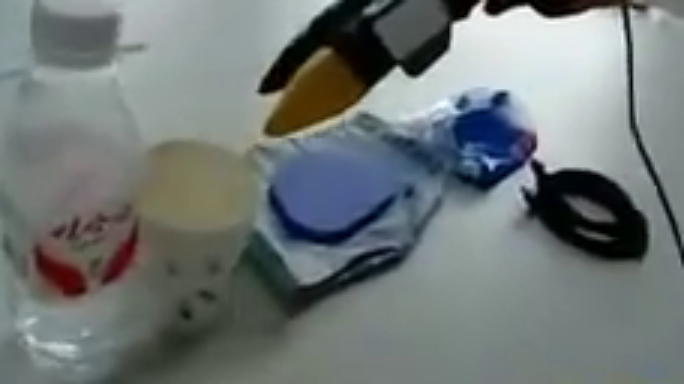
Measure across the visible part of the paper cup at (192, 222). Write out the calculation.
Actual size ≈ 8.9 cm
Opposite edges: (171, 322), (210, 144)
Size in the image = sqrt((210 - 171)^2 + (322 - 144)^2) = 182 px
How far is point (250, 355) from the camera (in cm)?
31.0
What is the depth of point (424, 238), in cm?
42.4
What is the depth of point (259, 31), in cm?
71.7
